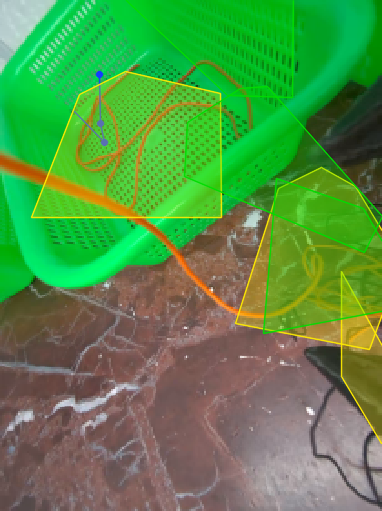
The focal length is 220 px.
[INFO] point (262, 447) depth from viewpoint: 15.8 cm
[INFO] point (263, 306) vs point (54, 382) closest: point (263, 306)
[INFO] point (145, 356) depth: 21.5 cm
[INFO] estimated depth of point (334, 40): 11.9 cm
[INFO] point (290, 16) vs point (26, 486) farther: point (26, 486)
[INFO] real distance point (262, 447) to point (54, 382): 22.2 cm
